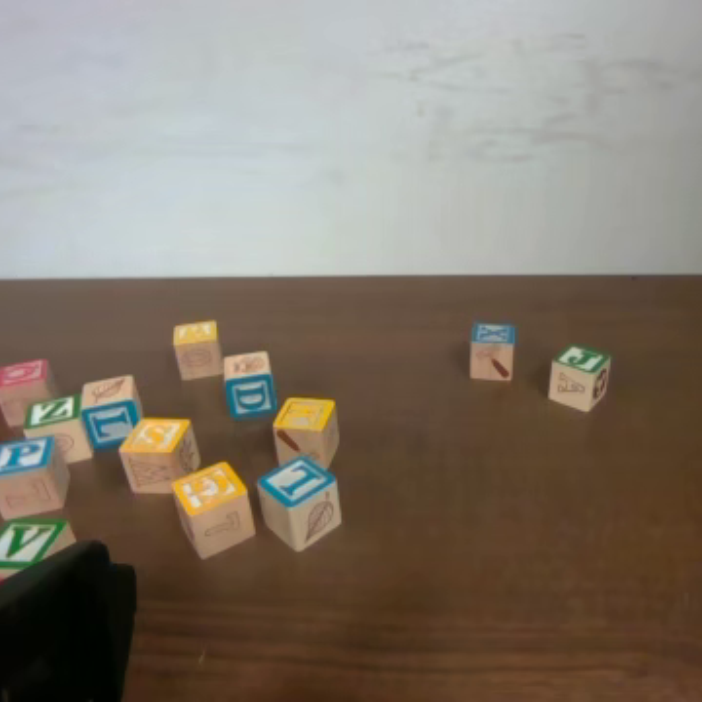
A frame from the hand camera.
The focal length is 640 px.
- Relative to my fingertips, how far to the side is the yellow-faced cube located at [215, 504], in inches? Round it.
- 4 inches left
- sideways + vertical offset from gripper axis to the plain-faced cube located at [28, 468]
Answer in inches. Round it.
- 8 inches left, 5 inches down
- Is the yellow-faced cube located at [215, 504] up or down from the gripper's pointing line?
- Down
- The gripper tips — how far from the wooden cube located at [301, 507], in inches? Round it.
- Approx. 9 inches
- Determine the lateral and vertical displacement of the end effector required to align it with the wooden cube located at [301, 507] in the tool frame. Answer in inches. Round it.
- 2 inches left, 5 inches down
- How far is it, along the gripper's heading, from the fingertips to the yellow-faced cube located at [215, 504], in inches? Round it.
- Approx. 7 inches
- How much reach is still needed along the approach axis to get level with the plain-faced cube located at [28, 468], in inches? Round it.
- Approx. 8 inches
